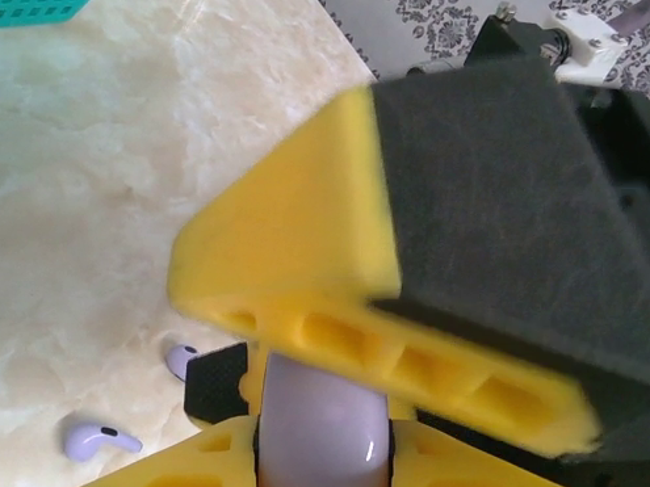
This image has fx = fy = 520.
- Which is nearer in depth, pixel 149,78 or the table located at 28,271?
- The table located at 28,271 is in front.
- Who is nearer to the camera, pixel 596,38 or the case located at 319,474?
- That's the case located at 319,474.
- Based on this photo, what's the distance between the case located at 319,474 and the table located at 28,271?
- Roughly 22 centimeters in a straight line.
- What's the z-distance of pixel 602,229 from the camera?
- 6 centimeters.
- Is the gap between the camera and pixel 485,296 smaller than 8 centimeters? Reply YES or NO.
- YES
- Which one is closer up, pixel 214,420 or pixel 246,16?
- That would be pixel 214,420.
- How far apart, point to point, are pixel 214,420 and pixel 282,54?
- 43 centimeters or so.
